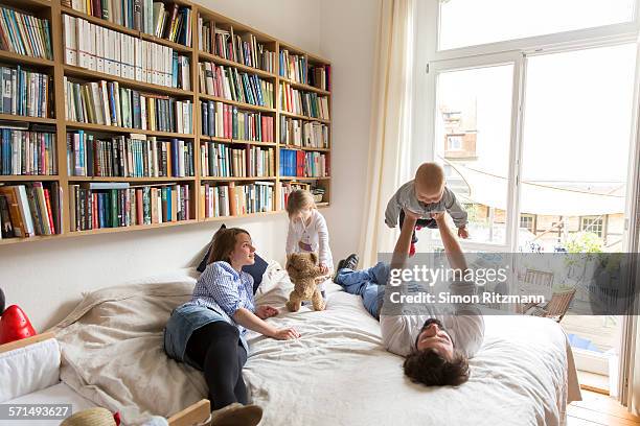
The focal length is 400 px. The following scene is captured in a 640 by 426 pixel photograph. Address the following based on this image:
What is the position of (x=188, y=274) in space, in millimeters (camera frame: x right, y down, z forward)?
(-795, 371, 2430)

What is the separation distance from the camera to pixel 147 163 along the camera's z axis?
2.21 metres

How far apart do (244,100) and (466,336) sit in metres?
2.08

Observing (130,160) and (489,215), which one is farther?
(489,215)

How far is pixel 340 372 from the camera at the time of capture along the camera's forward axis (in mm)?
1541

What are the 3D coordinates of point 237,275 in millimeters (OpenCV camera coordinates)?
(-388, 294, 1897)

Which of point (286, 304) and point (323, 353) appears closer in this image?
point (323, 353)

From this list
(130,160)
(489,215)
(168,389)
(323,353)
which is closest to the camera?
(168,389)

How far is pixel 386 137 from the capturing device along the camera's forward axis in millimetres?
3328

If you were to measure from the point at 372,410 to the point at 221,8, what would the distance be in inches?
105

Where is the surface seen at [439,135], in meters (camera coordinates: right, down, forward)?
(0.99, -0.64, 3.30)

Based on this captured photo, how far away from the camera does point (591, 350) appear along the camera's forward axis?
9.34 ft

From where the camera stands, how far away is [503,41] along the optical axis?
9.68ft

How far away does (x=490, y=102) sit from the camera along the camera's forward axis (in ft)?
10.0

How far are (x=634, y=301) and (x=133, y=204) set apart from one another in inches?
117

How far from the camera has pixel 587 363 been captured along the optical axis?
280 centimetres

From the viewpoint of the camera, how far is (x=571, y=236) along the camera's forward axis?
2844 mm

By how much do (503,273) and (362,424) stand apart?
2209mm

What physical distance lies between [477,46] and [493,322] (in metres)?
2.10

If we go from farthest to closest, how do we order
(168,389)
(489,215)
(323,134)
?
(323,134)
(489,215)
(168,389)

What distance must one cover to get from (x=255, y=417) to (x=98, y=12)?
2.00 m

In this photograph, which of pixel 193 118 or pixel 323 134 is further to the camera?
pixel 323 134

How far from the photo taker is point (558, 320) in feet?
8.47
